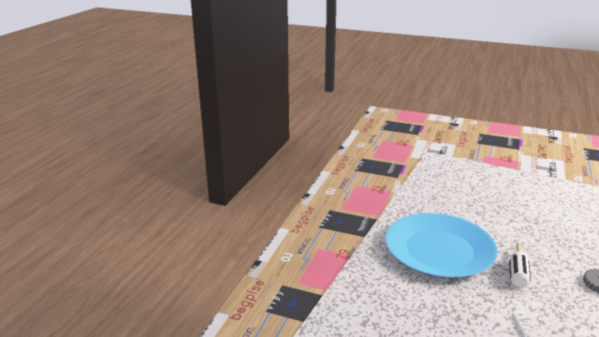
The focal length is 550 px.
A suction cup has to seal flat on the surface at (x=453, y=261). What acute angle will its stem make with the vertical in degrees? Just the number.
0
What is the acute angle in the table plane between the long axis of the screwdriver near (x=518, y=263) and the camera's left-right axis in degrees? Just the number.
73
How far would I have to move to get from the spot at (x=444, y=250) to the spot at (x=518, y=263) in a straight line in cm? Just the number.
10.0
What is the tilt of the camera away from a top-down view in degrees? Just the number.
62
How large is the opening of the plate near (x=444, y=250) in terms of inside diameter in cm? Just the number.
14.7
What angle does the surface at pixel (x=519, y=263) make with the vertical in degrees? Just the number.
82
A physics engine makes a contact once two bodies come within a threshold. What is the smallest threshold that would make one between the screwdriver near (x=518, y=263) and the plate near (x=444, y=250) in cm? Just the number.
1.6
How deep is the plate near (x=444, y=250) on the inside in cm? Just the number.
1.1
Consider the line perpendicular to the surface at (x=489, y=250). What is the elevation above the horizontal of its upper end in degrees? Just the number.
68
